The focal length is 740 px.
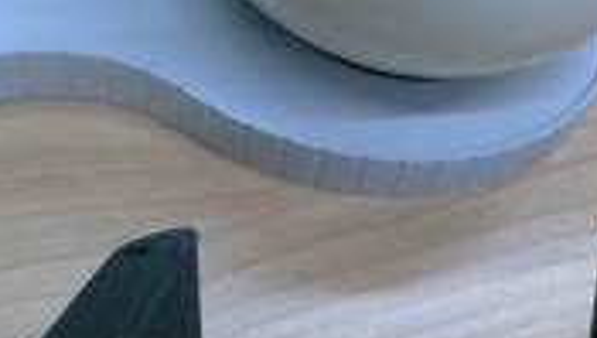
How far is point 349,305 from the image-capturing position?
0.176m

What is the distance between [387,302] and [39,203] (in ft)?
0.289

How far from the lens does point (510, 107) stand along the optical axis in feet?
0.683

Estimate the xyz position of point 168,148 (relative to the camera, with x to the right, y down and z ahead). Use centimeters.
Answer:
(-3.4, -0.5, 19.8)

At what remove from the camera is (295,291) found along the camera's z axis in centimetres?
17.7

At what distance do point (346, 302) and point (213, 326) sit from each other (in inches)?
1.28

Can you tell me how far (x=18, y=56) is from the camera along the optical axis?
0.630ft

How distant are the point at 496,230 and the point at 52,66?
0.407ft

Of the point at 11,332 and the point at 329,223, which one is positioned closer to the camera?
the point at 11,332

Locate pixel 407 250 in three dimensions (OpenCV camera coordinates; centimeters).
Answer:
(2.8, 2.1, 18.9)

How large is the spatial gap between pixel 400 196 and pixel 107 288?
0.124m

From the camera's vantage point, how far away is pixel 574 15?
16.3cm

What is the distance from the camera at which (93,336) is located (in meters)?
0.074

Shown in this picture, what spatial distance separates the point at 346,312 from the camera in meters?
0.175

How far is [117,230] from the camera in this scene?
0.180 metres

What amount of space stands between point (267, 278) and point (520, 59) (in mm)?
79

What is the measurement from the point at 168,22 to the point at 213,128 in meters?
0.034

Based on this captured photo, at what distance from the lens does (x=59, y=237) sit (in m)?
0.176

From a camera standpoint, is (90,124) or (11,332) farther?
(90,124)

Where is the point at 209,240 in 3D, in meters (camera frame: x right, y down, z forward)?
(-0.022, 0.018, 0.182)
